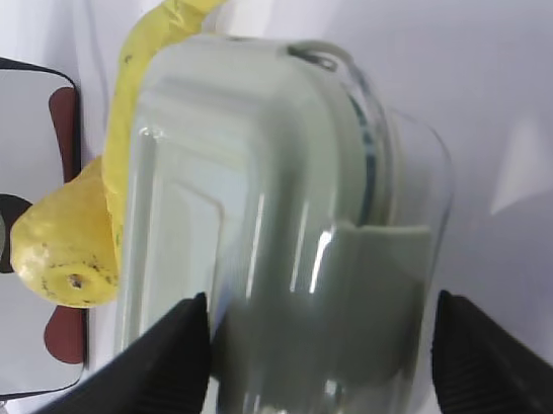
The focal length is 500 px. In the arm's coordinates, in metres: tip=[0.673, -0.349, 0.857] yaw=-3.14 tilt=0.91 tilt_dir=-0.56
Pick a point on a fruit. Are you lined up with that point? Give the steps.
Fruit: pixel (63, 258)
Where the gripper would land, going straight down: (320, 326)
Offset right in the image ~ -0.182 m
Offset up in the image ~ 0.009 m
Image right, in the arm's axes = (cos(yaw), sin(yaw)) = (cos(-3.14), sin(-3.14)) = (-1.000, -0.002)
Image up, in the arm's axes = (-sin(yaw), cos(yaw)) = (0.002, -1.000)
Move = offset right * image right + offset up * image up = -0.182 * (-1.000, -0.002) + 0.009 * (0.002, -1.000) = (0.182, -0.009) m
Target = tip + move = (0.673, -0.349) + (0.182, -0.009) = (0.855, -0.358) m
Length of the move = sqrt(0.182**2 + (-0.009)**2) = 0.182 m
Lined up (within 0.02 m)? 0.182 >= 0.02, so no
